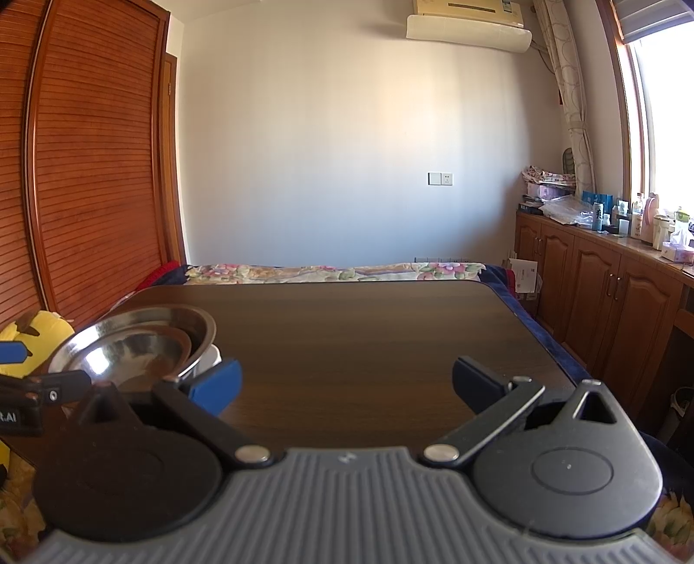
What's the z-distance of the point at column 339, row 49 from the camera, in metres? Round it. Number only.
1.77
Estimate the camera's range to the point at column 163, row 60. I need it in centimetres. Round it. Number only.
101
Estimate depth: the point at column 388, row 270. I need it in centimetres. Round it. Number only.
144
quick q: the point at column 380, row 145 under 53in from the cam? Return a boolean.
false
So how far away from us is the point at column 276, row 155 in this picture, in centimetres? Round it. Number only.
204
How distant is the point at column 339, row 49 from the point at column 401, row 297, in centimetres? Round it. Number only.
208
